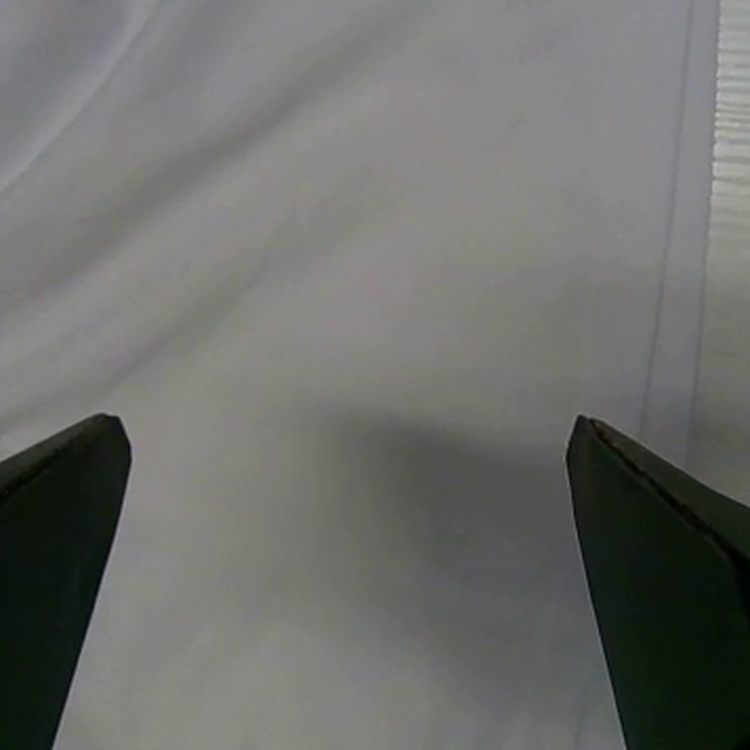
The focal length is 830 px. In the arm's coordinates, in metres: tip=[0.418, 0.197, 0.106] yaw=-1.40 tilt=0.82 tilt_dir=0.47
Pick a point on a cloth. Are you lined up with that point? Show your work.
Cloth: pixel (318, 185)
Spot straight below the gripper: (454, 371)
Error right in the picture: about -0.040 m
Error up in the picture: about 0.053 m
Picture right, in the arm's axes = (cos(yaw), sin(yaw)) = (cos(-1.40), sin(-1.40)) = (0.170, -0.985)
Picture up, in the arm's axes = (-sin(yaw), cos(yaw)) = (0.985, 0.170)
Move = error right * picture right + error up * picture up = -0.040 * (0.170, -0.985) + 0.053 * (0.985, 0.170) = (0.045, 0.048) m
Target = tip + move = (0.418, 0.197) + (0.045, 0.048) = (0.463, 0.245) m
Length of the move = sqrt(0.045^2 + 0.048^2) = 0.066 m
Lined up (within 0.02 m)? 0.066 >= 0.02, so no
